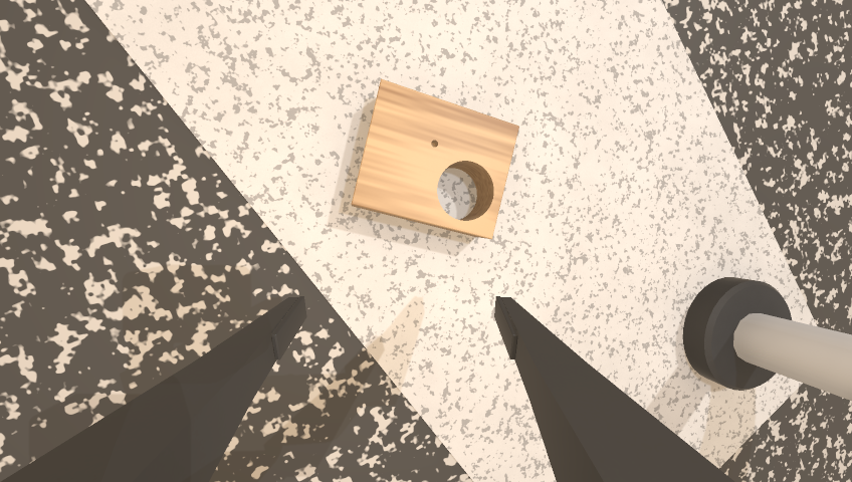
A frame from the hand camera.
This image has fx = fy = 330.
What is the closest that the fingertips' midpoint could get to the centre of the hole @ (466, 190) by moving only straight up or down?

7.1 cm

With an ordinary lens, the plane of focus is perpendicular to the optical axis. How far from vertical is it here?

77 degrees

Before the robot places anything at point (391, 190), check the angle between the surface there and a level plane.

0 degrees

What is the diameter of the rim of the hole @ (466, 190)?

3.5 cm

